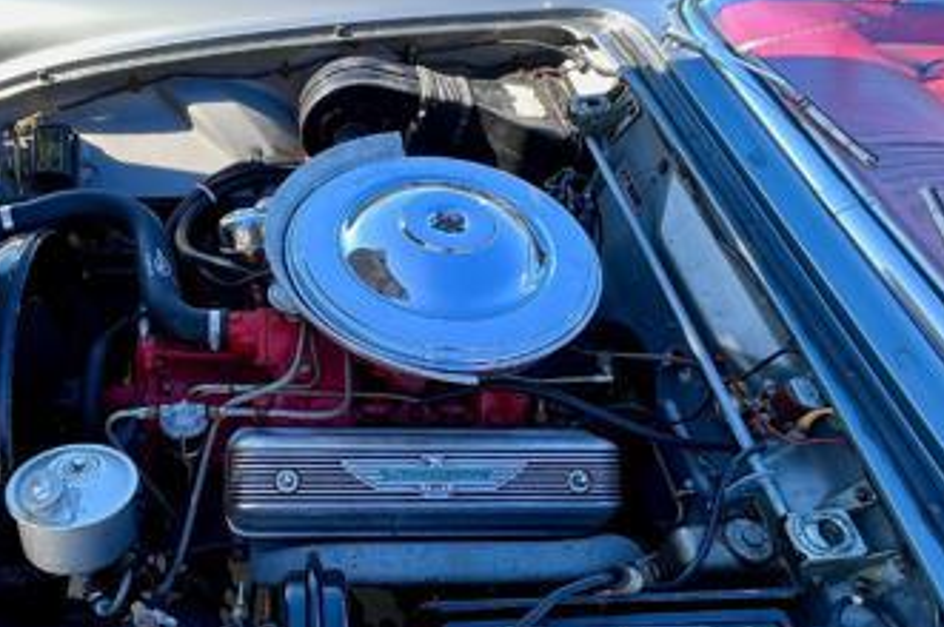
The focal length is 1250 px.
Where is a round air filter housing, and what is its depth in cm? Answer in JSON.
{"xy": [429, 260], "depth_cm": 119.2}
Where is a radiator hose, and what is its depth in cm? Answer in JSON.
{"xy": [144, 240], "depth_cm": 133.4}
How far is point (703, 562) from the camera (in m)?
1.099
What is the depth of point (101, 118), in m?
1.779
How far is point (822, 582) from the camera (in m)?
1.070
